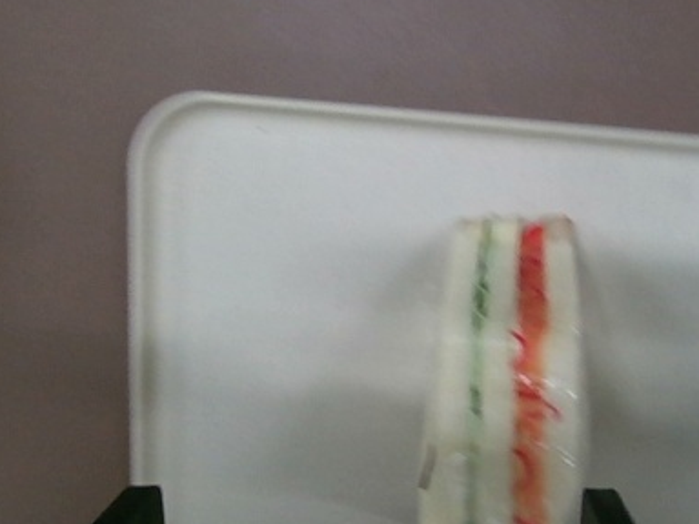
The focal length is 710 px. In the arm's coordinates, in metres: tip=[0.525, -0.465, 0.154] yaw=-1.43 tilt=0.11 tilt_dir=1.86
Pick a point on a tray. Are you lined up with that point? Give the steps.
Tray: pixel (279, 372)
Going straight down, the gripper lands at: (424, 366)
Offset right in the picture ≈ -0.073 m
Offset up in the picture ≈ -0.021 m
Picture right, in the arm's axes = (cos(yaw), sin(yaw)) = (cos(-1.43), sin(-1.43)) = (0.140, -0.990)
Picture up, in the arm's axes = (-sin(yaw), cos(yaw)) = (0.990, 0.140)
Move = offset right · picture right + offset up · picture up = -0.073 · (0.140, -0.990) + (-0.021) · (0.990, 0.140) = (-0.031, 0.069) m
Goal = tip + move = (0.525, -0.465) + (-0.031, 0.069) = (0.494, -0.396) m
Length of the move = √((-0.031)² + 0.069²) = 0.076 m
Lined up (within 0.02 m)? 0.076 ≥ 0.02, so no
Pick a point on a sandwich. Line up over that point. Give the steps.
Sandwich: pixel (503, 408)
Going straight down, the gripper lands at: (424, 366)
Offset right in the picture ≈ 0.029 m
Offset up in the picture ≈ -0.009 m
Picture right, in the arm's axes = (cos(yaw), sin(yaw)) = (cos(-1.43), sin(-1.43)) = (0.140, -0.990)
Picture up, in the arm's axes = (-sin(yaw), cos(yaw)) = (0.990, 0.140)
Move = offset right · picture right + offset up · picture up = 0.029 · (0.140, -0.990) + (-0.009) · (0.990, 0.140) = (-0.005, -0.030) m
Goal = tip + move = (0.525, -0.465) + (-0.005, -0.030) = (0.520, -0.495) m
Length of the move = √((-0.005)² + (-0.030)²) = 0.030 m
Lined up before the move (within 0.02 m)? 0.030 ≥ 0.02, so no
